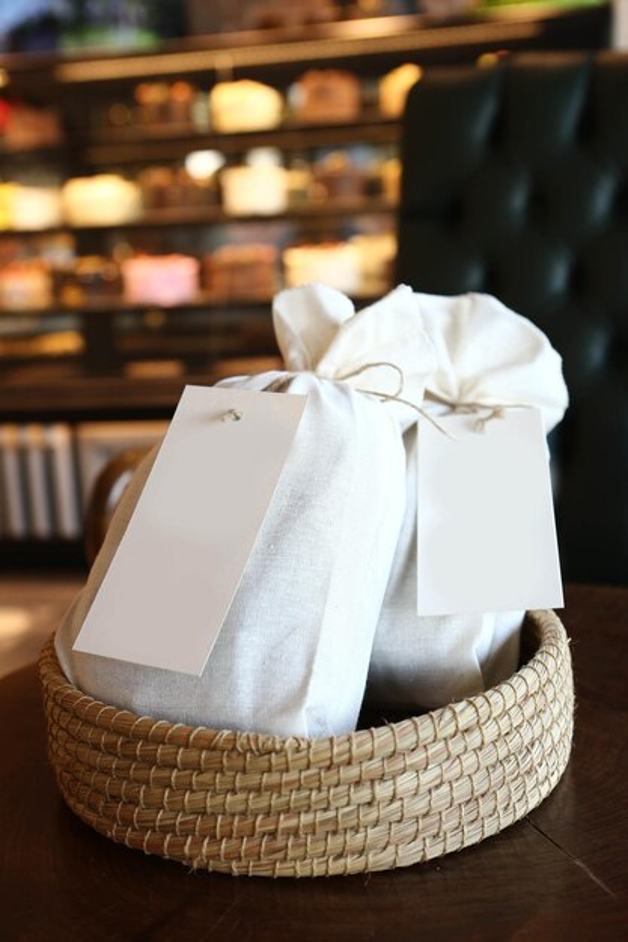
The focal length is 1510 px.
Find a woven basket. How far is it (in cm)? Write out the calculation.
Position in the image: (317, 778)
Edges: (64, 796), (565, 756)
Apparent size = sqrt((565 - 64)^2 + (796 - 756)^2) = 503 px
True size ≈ 22.1 cm
Distance = focal length * true size / apparent size = 1510 * 22.1 / 503 = 66.3 cm
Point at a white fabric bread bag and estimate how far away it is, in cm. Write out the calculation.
Position in the image: (300, 539)
Edges: (214, 724), (404, 291)
Apparent size = sqrt((404 - 214)^2 + (724 - 291)^2) = 473 px
True size ≈ 21.9 cm
Distance = focal length * true size / apparent size = 1510 * 21.9 / 473 = 69.9 cm
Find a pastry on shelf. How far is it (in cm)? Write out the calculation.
Position in the image: (101, 200)
Edges: (64, 200), (140, 200)
Apparent size = 140 - 64 = 76 px
True size ≈ 16.8 cm
Distance = focal length * true size / apparent size = 1510 * 16.8 / 76 = 333.8 cm
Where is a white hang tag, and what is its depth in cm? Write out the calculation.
Position in the image: (192, 528)
Edges: (131, 661), (258, 393)
Apparent size = sqrt((258 - 131)^2 + (661 - 393)^2) = 297 px
True size ≈ 13.9 cm
Distance = focal length * true size / apparent size = 1510 * 13.9 / 297 = 70.7 cm
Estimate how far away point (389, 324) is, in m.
0.771
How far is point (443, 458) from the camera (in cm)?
76.8
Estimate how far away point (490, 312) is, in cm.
81.5
